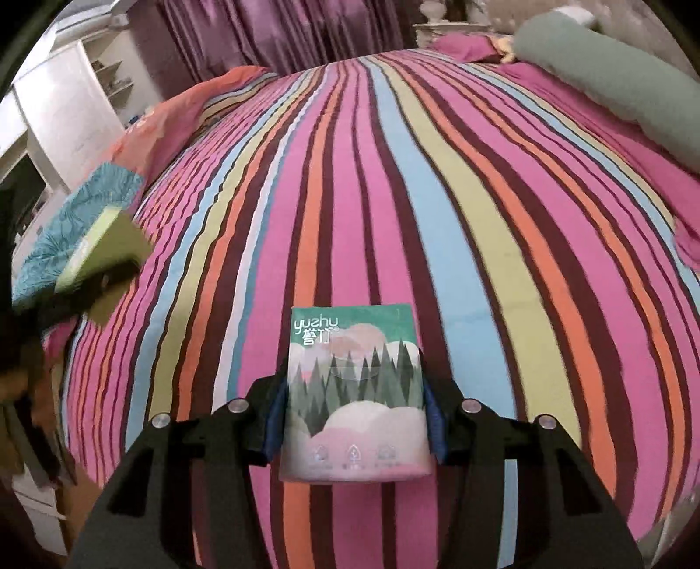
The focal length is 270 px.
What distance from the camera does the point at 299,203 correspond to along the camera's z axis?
25.7 cm

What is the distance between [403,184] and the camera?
235mm

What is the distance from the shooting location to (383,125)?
1.068 ft

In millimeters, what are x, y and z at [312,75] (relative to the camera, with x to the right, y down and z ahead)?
(-170, -844, 812)

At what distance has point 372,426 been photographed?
82 millimetres

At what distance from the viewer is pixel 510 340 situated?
13.5cm

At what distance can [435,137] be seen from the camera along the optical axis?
0.919 ft

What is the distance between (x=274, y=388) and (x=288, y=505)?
0.09 m

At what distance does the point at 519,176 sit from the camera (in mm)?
210

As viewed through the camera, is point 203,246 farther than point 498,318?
Yes

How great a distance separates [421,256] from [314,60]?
2.68 metres

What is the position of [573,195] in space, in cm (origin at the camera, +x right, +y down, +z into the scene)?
(20.9, -8.7, 18.1)

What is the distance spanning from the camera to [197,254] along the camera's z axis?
0.26 metres

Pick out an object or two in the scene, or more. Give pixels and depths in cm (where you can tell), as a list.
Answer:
- tissue pack (357, 394): 8.9 cm
- green box (94, 250)

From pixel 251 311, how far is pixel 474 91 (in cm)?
53.5

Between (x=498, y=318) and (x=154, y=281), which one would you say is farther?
(x=154, y=281)

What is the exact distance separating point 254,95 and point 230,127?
0.49m

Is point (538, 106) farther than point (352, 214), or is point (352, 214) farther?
point (538, 106)
